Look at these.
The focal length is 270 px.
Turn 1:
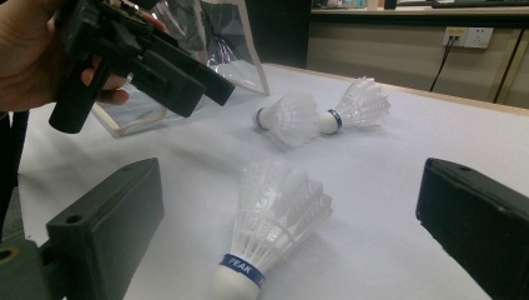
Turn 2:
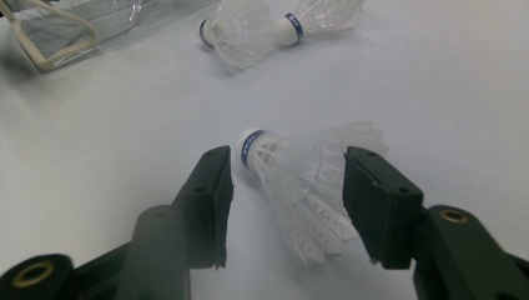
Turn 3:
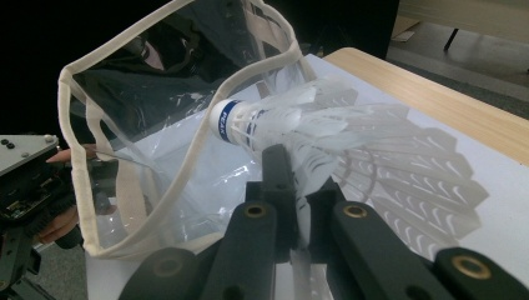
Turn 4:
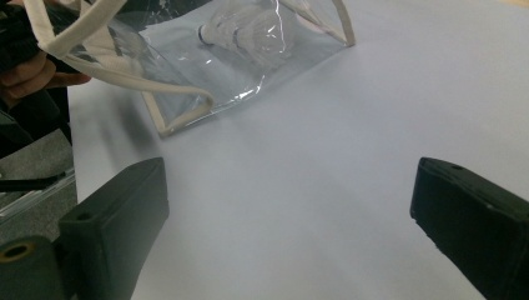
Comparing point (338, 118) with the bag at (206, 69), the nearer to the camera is point (338, 118).
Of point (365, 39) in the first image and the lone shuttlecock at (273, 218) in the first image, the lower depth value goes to the lone shuttlecock at (273, 218) in the first image.
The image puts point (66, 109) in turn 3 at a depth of 24.5 cm.
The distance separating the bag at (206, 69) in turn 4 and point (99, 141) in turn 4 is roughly 15.6 cm.
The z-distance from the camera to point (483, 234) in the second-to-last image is 27.0 cm.
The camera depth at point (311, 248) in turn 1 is 17.7 cm.
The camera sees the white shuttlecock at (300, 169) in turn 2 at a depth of 13.8 cm.
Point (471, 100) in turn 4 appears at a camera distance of 23.4 cm.
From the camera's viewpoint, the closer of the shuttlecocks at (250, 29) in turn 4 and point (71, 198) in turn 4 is the shuttlecocks at (250, 29) in turn 4.
